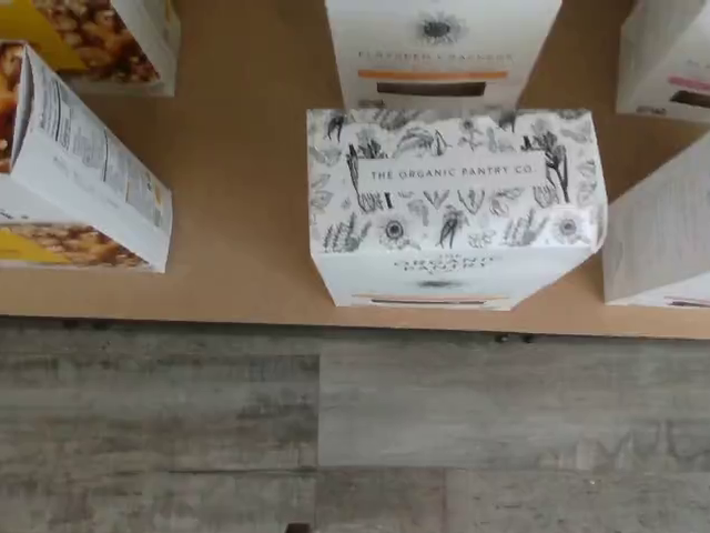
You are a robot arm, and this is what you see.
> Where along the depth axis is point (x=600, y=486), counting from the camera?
500 millimeters
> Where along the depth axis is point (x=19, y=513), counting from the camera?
505 millimeters
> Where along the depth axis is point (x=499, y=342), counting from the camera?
518 millimeters
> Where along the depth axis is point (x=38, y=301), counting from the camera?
459 millimeters
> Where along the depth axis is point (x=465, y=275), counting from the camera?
321 millimeters
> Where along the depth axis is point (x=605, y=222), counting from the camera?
278 millimeters
